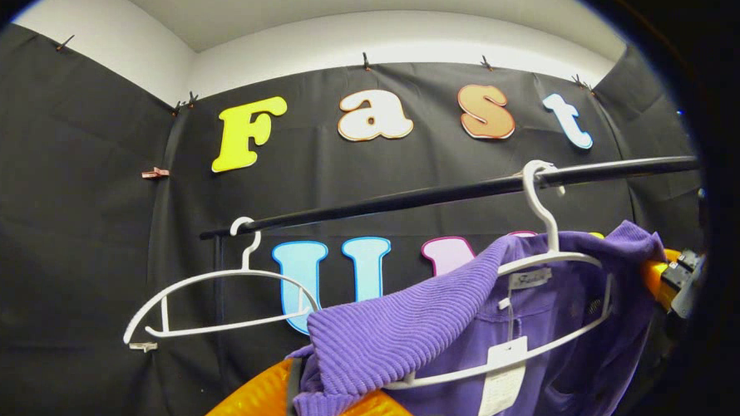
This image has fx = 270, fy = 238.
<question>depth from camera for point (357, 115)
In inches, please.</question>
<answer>34.2 in</answer>
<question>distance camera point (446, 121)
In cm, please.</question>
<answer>82.7 cm</answer>
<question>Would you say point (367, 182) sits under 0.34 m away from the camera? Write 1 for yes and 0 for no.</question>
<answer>0</answer>
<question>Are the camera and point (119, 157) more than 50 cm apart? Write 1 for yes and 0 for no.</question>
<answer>1</answer>
